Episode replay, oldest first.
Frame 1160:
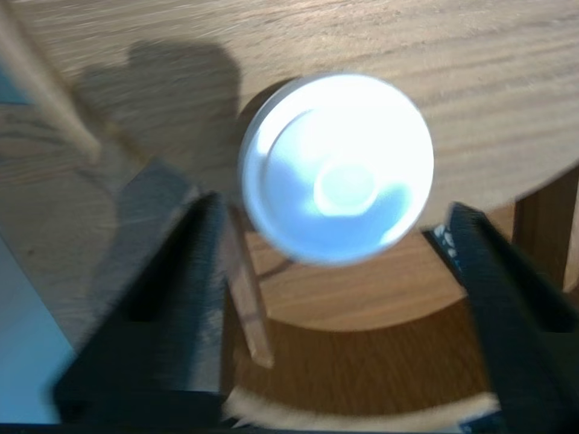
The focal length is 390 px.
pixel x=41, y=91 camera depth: 18.2 centimeters.
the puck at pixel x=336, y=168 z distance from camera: 14.5 centimeters.
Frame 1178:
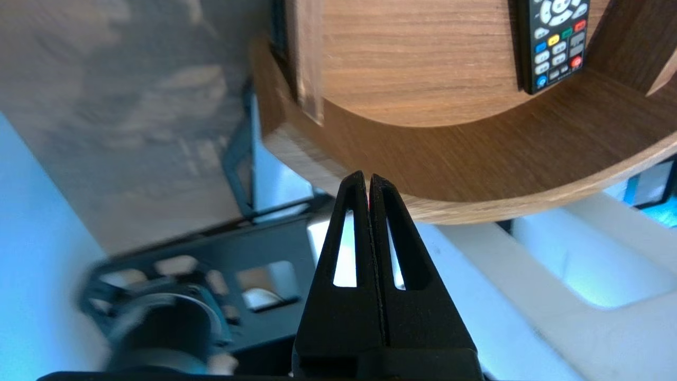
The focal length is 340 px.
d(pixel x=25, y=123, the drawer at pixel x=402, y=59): 82.9 centimeters.
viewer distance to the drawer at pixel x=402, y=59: 26.9 centimeters.
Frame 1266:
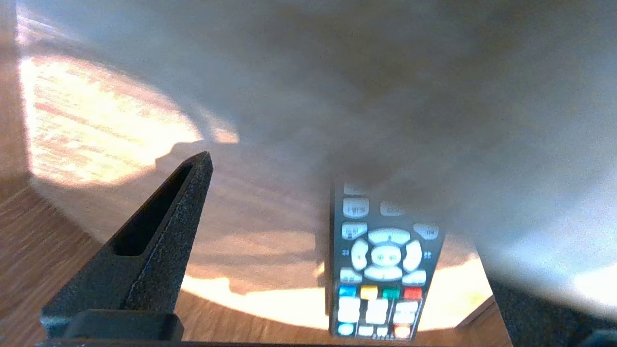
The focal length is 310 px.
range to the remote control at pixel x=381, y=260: 14.6 centimeters.
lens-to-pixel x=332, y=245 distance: 15.1 centimeters.
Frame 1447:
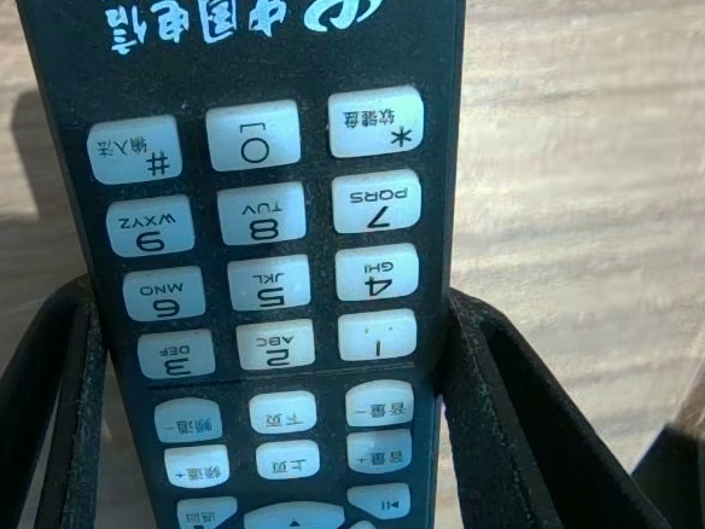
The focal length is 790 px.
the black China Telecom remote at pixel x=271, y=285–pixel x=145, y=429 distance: 3.3 centimeters.
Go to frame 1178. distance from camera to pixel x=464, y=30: 26.4 centimeters.
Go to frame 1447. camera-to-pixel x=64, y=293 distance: 11.6 centimeters.
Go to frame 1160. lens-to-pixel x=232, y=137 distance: 19.8 centimeters.
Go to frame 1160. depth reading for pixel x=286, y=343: 34.7 centimeters.
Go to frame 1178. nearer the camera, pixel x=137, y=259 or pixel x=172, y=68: Pixel x=137, y=259.
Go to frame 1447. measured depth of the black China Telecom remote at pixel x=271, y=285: 11.6 centimeters.
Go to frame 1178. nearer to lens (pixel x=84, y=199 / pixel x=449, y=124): Pixel x=449, y=124.
